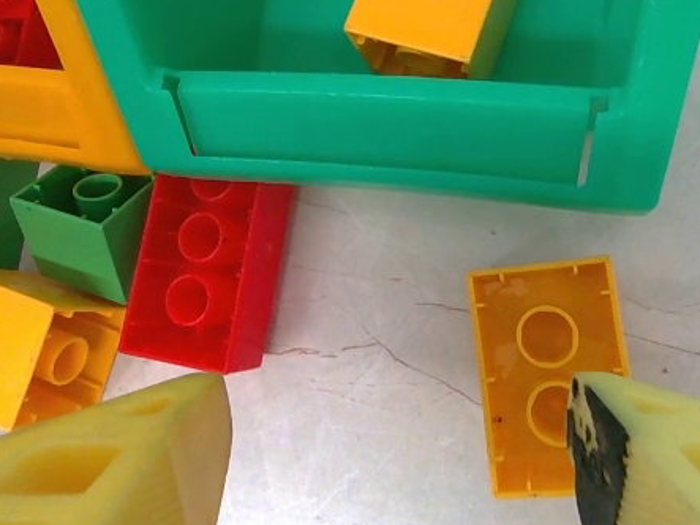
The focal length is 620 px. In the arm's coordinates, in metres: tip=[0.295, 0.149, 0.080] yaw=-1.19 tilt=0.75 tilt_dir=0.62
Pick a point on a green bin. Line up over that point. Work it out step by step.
Green bin: at (380, 130)
Spot straight below the gripper: (456, 377)
Error right in the picture ≈ -0.009 m
Error up in the picture ≈ 0.053 m
Picture right, in the arm's axes = (cos(yaw), sin(yaw)) = (cos(-1.19), sin(-1.19)) = (0.372, -0.928)
Picture up, in the arm's axes = (-sin(yaw), cos(yaw)) = (0.928, 0.372)
Move = error right × picture right + error up × picture up = -0.009 × (0.372, -0.928) + 0.053 × (0.928, 0.372) = (0.046, 0.028) m
Target = tip + move = (0.295, 0.149) + (0.046, 0.028) = (0.341, 0.177) m
Distance to move = √(0.046² + 0.028²) = 0.054 m
Lined up already (within 0.02 m)? 0.054 ≥ 0.02, so no
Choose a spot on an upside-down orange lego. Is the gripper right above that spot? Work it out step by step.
Upside-down orange lego: at (541, 343)
Spot straight below the gripper: (456, 377)
Error right in the picture ≈ 0.022 m
Error up in the picture ≈ 0.009 m
Picture right, in the arm's axes = (cos(yaw), sin(yaw)) = (cos(-1.19), sin(-1.19)) = (0.372, -0.928)
Picture up, in the arm's axes = (-sin(yaw), cos(yaw)) = (0.928, 0.372)
Move = error right × picture right + error up × picture up = 0.022 × (0.372, -0.928) + 0.009 × (0.928, 0.372) = (0.017, -0.017) m
Target = tip + move = (0.295, 0.149) + (0.017, -0.017) = (0.312, 0.132) m
Distance to move = √(0.017² + (-0.017)²) = 0.024 m
Lined up (within 0.02 m)? 0.024 ≥ 0.02, so no
